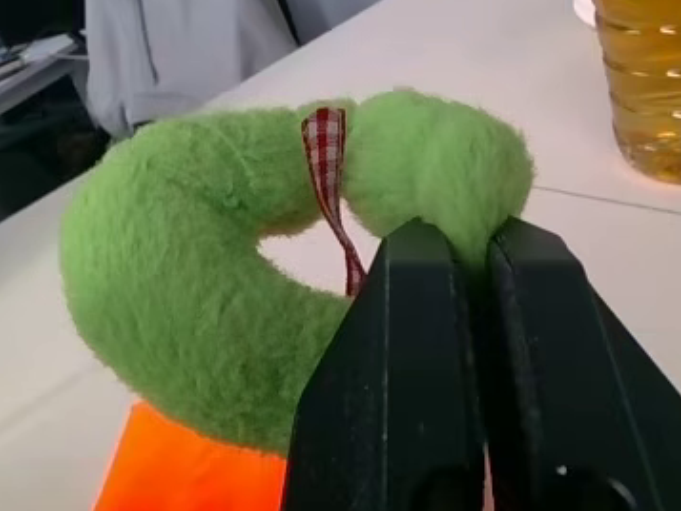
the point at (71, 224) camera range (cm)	10.0
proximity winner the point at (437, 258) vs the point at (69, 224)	point at (437, 258)
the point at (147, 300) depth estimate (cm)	9.4
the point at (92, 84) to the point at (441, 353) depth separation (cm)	130.9
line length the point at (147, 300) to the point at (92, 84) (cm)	138.7
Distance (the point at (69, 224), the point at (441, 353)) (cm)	5.6
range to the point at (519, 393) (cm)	6.4
